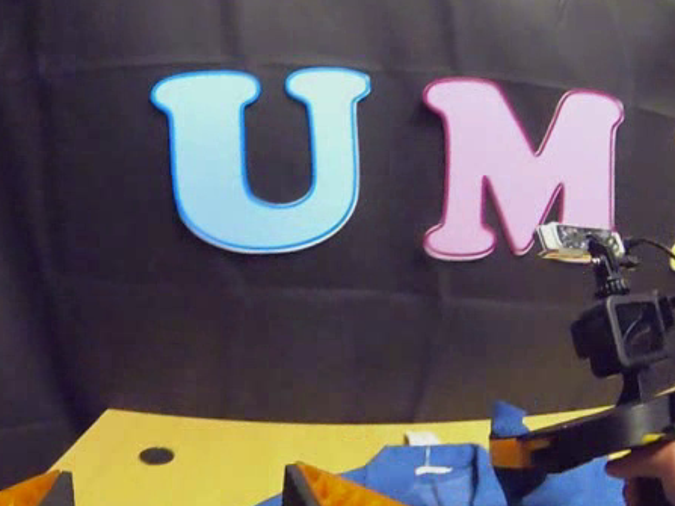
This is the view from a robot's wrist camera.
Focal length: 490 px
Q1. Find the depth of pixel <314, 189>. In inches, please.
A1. 28.6 inches

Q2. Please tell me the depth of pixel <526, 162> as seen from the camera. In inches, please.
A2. 28.9 inches

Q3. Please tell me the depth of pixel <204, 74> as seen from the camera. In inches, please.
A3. 26.2 inches

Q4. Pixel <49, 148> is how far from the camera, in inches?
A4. 25.7 inches

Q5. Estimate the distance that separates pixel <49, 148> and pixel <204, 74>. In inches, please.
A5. 11.2 inches

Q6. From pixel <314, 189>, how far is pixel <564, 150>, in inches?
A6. 16.9 inches

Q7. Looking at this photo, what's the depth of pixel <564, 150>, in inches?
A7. 28.8 inches

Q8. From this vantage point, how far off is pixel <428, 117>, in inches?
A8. 28.5 inches

